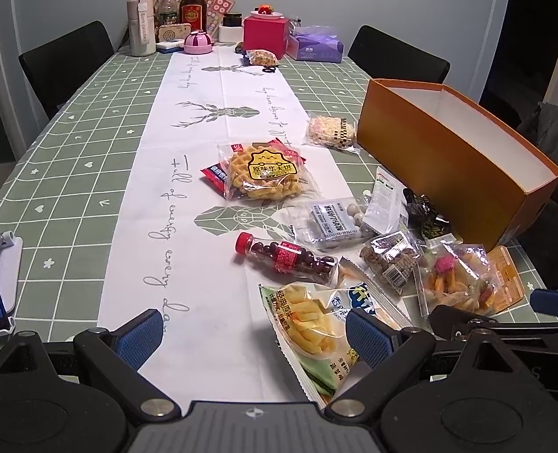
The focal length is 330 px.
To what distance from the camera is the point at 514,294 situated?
0.262m

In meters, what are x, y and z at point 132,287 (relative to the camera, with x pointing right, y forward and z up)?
(-0.139, 0.284, -0.058)

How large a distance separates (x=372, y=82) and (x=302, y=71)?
0.402m

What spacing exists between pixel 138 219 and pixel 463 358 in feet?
1.150

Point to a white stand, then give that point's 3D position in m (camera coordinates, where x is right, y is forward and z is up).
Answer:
(8, 273), at (-0.291, 0.258, -0.049)

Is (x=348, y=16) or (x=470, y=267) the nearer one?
(x=470, y=267)

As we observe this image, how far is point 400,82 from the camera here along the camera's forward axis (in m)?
0.488

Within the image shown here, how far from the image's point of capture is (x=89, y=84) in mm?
661

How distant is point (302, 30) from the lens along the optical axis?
0.856m

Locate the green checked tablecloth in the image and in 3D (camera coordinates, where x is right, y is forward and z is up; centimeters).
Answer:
(48, 189), at (-32.2, 37.1, 5.5)

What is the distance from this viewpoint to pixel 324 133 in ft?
1.644

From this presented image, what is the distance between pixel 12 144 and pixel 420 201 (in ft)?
5.466

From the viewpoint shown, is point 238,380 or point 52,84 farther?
point 52,84

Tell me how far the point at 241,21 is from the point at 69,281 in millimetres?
1042

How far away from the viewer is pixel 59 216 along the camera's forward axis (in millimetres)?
336

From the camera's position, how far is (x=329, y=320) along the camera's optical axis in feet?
0.800

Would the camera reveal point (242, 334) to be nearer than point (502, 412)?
No

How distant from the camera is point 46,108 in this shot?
2.066 feet

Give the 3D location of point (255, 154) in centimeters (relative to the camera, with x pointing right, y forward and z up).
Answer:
(-2.9, 40.1, 9.1)
